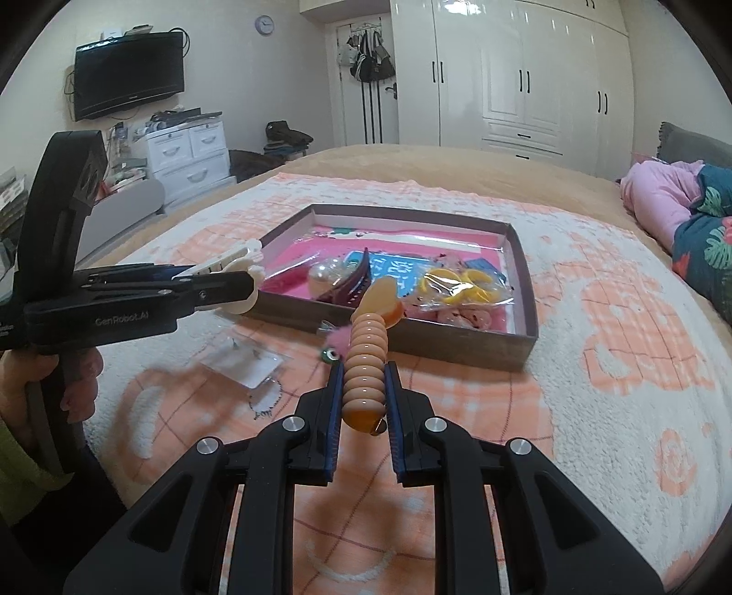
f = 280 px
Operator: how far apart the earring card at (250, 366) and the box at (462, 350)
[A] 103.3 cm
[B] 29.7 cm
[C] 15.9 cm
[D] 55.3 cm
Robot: C
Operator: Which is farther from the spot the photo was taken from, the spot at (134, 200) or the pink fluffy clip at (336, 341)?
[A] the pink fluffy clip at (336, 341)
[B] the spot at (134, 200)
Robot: B
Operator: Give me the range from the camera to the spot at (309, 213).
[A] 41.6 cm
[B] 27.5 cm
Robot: A
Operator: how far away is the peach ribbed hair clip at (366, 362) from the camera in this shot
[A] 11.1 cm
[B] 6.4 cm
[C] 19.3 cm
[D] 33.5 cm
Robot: A
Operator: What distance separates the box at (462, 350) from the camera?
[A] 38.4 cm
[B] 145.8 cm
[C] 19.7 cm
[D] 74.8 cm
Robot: C
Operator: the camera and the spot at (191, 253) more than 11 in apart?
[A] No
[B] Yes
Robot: B
